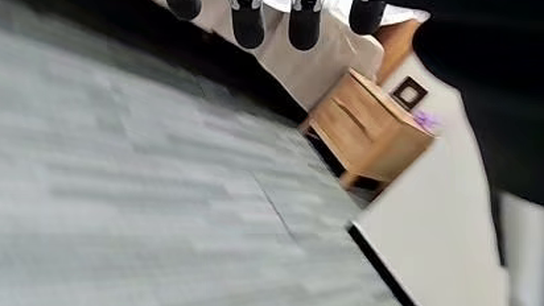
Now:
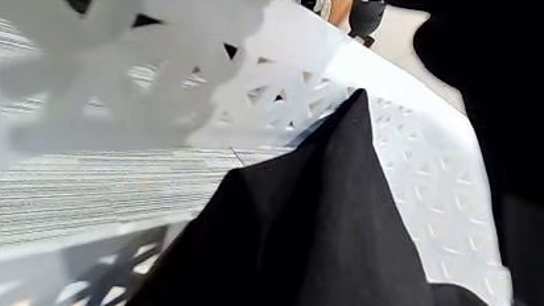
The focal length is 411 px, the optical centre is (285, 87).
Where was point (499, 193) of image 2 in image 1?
on the gripper
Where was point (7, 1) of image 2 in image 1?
out of view
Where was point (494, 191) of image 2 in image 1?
on the gripper
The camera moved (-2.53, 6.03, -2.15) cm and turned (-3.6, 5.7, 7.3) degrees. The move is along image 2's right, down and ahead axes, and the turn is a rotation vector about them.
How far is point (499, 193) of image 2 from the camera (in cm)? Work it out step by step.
Match in image 1: it moves with the camera, so can't triangulate
Estimated depth ≈ 6.4 cm
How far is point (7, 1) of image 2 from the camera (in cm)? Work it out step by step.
Match in image 1: out of view, so can't triangulate
Estimated depth ≈ 6.6 cm
